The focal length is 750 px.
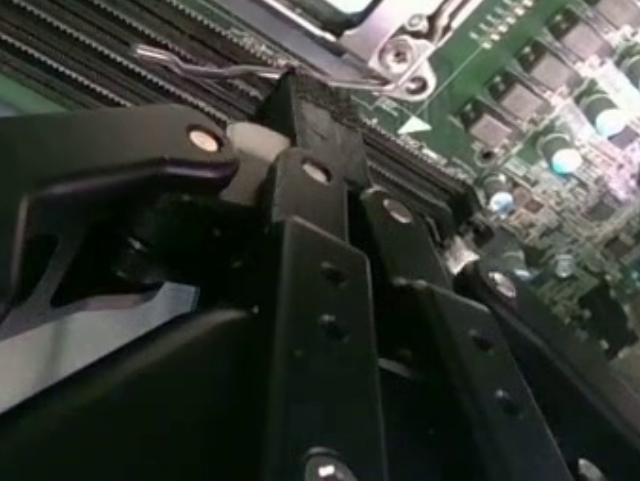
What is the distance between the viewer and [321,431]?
7.2 centimetres

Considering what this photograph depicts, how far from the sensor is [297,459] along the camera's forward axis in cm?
6.8

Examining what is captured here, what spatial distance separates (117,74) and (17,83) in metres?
0.025

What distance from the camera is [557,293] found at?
0.827 ft

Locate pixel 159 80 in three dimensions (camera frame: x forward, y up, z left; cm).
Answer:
(18.0, 4.0, 4.0)

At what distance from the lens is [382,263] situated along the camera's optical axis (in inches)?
4.49

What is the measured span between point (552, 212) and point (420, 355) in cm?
14.2

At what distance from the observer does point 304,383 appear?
0.251ft

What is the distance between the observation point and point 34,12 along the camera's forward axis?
163 mm

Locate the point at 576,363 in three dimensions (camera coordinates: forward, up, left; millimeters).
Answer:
(115, -18, -37)

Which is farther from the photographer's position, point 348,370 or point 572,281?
point 572,281

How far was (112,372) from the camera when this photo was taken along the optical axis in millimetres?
76

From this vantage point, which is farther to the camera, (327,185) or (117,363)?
(327,185)

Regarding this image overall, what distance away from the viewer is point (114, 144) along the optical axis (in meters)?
0.100

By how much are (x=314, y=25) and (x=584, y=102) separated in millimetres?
78

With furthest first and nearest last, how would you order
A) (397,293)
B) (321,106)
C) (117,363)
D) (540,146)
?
(540,146), (321,106), (397,293), (117,363)

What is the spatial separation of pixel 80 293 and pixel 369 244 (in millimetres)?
45
